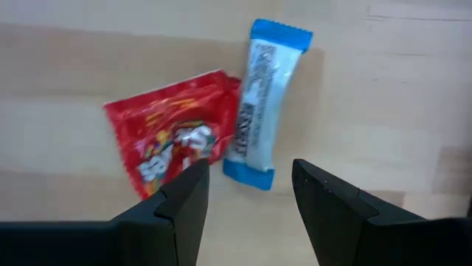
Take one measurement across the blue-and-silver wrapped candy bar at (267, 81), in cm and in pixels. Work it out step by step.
True span ≈ 9.6 cm
Opposite edges: (240, 182), (284, 23)
Span in pixels = √((284 − 240)² + (182 − 23)²) = 165 px
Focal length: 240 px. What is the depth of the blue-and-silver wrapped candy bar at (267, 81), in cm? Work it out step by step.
Distance = focal length × true span / span in pixels = 240 × 9.6 / 165 = 14.0 cm
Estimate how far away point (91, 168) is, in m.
0.154
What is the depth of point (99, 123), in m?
0.150
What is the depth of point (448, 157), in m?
0.160
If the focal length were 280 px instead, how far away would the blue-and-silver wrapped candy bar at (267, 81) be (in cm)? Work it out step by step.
Distance = focal length × true span / span in pixels = 280 × 9.6 / 165 = 16.3 cm
